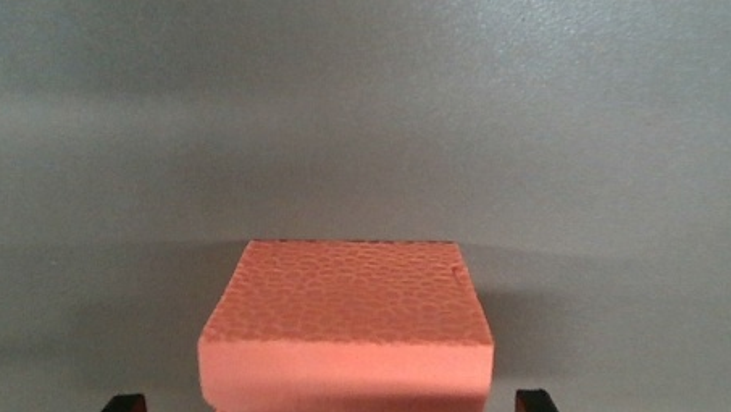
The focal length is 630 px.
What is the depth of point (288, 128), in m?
0.17
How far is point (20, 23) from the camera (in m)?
0.16
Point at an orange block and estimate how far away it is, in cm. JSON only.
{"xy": [347, 349], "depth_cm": 12.2}
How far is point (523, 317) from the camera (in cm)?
18.4
